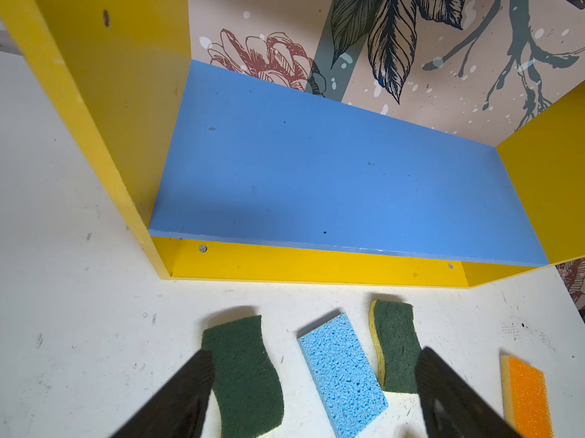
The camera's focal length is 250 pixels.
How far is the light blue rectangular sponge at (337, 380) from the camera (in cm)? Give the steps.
Real size ≈ 7.6 cm
Edge pixels: (318, 390), (370, 366)
Apparent size = √((370 - 318)² + (390 - 366)²) = 57 px
Distance from the camera = focal length × real size / apparent size = 250 × 7.6 / 57 = 33.3 cm
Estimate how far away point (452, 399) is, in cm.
7.2
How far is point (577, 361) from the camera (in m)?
0.491
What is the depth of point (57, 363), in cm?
24.8
